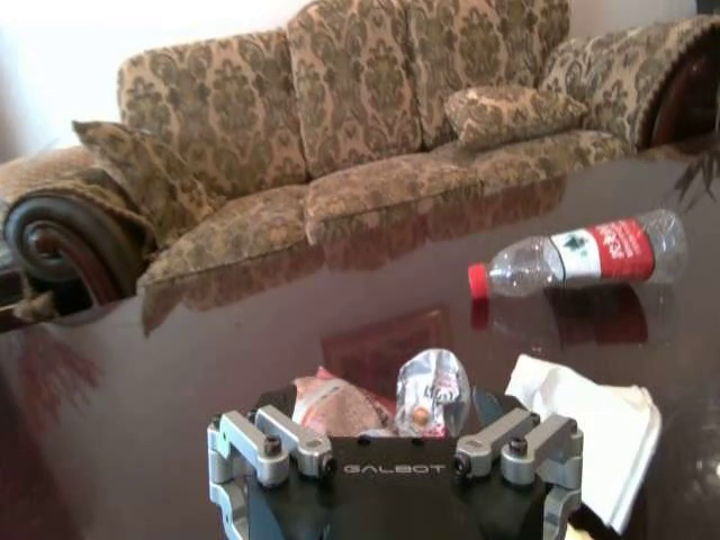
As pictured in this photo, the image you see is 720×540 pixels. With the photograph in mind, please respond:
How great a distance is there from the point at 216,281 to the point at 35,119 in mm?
1811

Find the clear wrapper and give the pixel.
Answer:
(431, 388)

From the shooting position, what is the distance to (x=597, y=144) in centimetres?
121.4

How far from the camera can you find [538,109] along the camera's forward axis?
1.31 m

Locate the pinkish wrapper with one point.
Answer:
(332,405)

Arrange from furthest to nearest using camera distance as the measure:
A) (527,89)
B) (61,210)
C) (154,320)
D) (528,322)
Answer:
(527,89) → (61,210) → (154,320) → (528,322)

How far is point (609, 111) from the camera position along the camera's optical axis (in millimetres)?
1279

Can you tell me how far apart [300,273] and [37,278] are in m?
1.01

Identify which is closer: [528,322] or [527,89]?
[528,322]

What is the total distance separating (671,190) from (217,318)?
79.5 centimetres

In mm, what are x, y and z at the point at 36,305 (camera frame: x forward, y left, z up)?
(1150, 1030, -67)

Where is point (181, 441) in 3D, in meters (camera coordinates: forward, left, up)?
(0.381, 0.189, -0.129)

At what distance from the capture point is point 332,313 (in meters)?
0.53

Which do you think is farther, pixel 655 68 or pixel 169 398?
pixel 655 68

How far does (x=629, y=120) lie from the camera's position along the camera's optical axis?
1207 millimetres

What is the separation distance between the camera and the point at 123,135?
3.983 feet

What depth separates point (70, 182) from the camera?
112.0 centimetres

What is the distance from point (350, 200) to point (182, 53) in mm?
1011

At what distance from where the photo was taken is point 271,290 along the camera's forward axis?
63.3 cm
